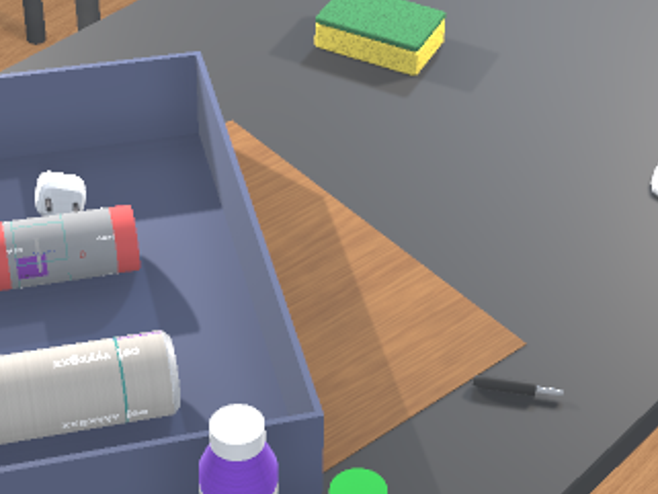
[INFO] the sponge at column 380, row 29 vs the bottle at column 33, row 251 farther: the sponge
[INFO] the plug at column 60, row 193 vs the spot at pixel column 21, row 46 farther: the spot at pixel column 21, row 46
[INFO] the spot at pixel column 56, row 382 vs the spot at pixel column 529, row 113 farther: the spot at pixel column 529, row 113
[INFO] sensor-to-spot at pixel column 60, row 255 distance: 44.5in
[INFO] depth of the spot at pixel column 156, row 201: 48.3in
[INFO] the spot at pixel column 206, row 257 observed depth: 46.5in
